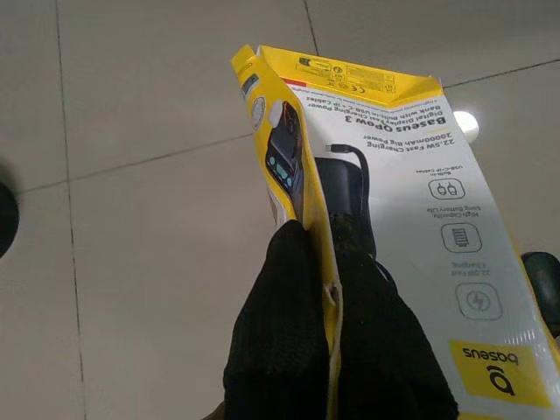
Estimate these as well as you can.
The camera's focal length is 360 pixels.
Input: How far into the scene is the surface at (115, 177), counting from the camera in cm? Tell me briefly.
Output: The depth of the surface at (115, 177) is 75.6 cm.
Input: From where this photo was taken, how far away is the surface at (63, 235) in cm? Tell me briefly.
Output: The camera is separated from the surface at (63, 235) by 74.8 cm.
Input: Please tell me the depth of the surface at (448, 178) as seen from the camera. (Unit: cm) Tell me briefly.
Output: The camera sees the surface at (448, 178) at a depth of 13.3 cm.
